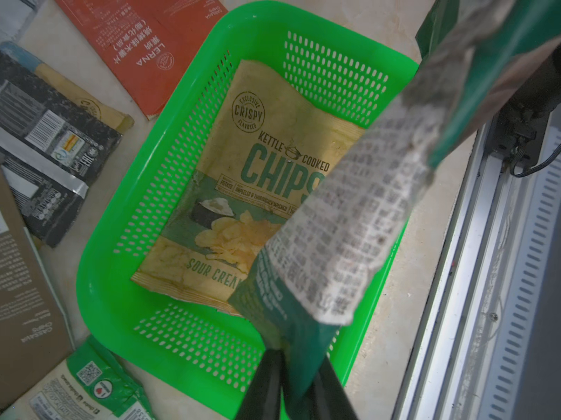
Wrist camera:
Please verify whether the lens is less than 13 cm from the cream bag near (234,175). No
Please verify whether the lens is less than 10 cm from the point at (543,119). No
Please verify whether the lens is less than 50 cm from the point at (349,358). Yes
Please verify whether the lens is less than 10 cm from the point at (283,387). Yes
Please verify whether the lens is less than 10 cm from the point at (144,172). No
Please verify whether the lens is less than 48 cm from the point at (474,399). Yes
